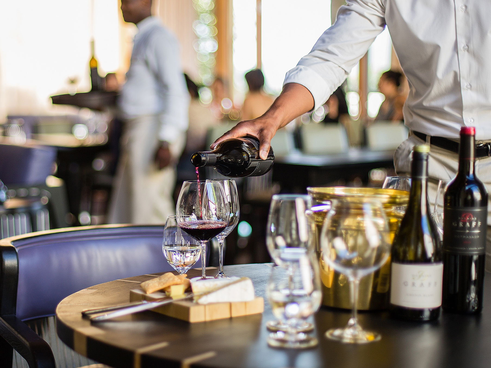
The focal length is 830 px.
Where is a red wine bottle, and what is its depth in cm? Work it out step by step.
Location: (464, 234)
Endpoints: (462, 312), (468, 126)
Apparent size = sqrt((468 - 462)^2 + (312 - 126)^2) = 186 px
Actual size: about 31.0 cm
Distance = focal length * actual size / apparent size = 830 * 31.0 / 186 = 138.3 cm
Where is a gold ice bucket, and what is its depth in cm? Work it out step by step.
Location: (372, 280)
Endpoints: (350, 308), (360, 188)
Apparent size = sqrt((360 - 350)^2 + (308 - 188)^2) = 120 px
Actual size: about 20.4 cm
Distance = focal length * actual size / apparent size = 830 * 20.4 / 120 = 141.1 cm
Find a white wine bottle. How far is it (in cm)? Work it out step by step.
Location: (417, 252)
Endpoints: (414, 320), (421, 144)
Apparent size = sqrt((421 - 414)^2 + (320 - 144)^2) = 176 px
Actual size: about 28.2 cm
Distance = focal length * actual size / apparent size = 830 * 28.2 / 176 = 133.0 cm
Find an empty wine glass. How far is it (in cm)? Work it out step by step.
Location: (355, 253)
Endpoints: (352, 343), (357, 201)
Apparent size = sqrt((357 - 352)^2 + (343 - 201)^2) = 142 px
Actual size: about 21.0 cm
Distance = focal length * actual size / apparent size = 830 * 21.0 / 142 = 122.7 cm
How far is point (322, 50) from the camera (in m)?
2.070
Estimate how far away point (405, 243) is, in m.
1.334
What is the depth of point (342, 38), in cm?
207.3
